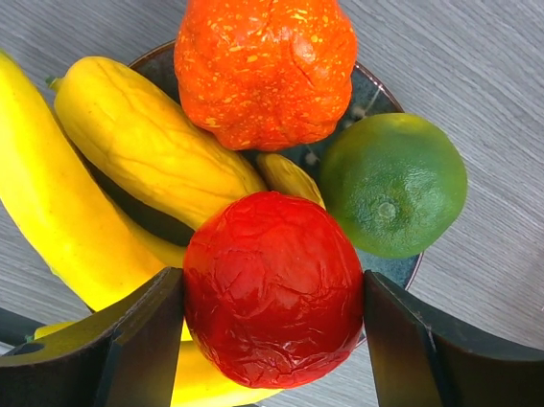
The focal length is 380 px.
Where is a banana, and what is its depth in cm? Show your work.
Position in the image: (88, 243)
Opposite edges: (9, 216), (78, 156)
Apparent size = √((78 - 9)² + (216 - 156)²) = 91 px
Actual size ≈ 3.2 cm
Depth = focal length · actual size / apparent size = 380 · 3.2 / 91 = 13.4 cm
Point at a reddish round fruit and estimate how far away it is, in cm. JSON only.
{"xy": [274, 273], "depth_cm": 11.4}
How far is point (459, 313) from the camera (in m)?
0.285
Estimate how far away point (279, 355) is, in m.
0.115
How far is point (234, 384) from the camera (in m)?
0.171
